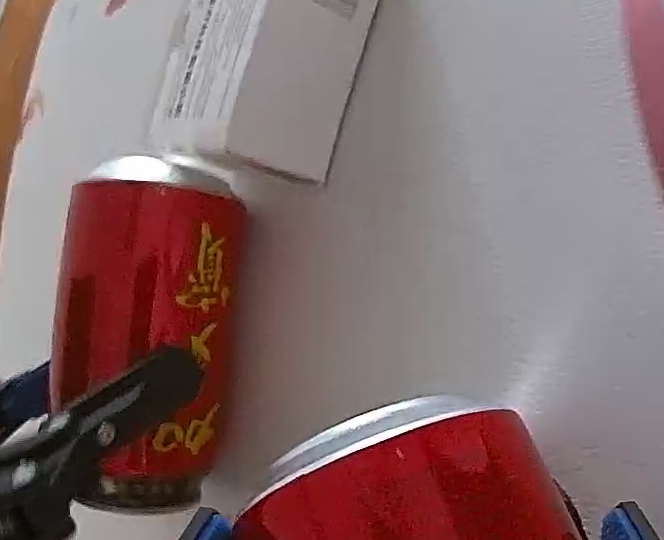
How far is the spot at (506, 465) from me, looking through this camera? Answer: 0.107 m
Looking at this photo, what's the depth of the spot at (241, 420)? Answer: 0.236 m
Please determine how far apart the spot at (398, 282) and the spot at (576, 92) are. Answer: 0.078 m
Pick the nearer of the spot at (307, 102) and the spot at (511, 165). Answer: The spot at (511, 165)
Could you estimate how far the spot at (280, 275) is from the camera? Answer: 0.230 m
